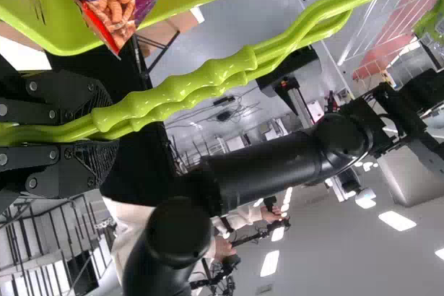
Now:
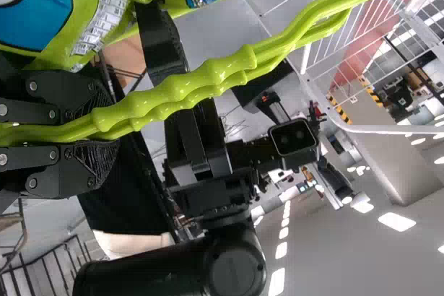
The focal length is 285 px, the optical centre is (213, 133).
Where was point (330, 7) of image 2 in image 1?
moved
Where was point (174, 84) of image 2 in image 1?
moved
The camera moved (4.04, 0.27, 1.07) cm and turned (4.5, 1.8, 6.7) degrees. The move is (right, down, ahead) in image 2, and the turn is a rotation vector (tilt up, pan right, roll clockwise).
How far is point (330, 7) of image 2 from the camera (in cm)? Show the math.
In image 1: it moved, so can't triangulate
Estimated depth ≈ 14.2 cm
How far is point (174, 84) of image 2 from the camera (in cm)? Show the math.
In image 1: it moved, so can't triangulate
Estimated depth ≈ 13.3 cm
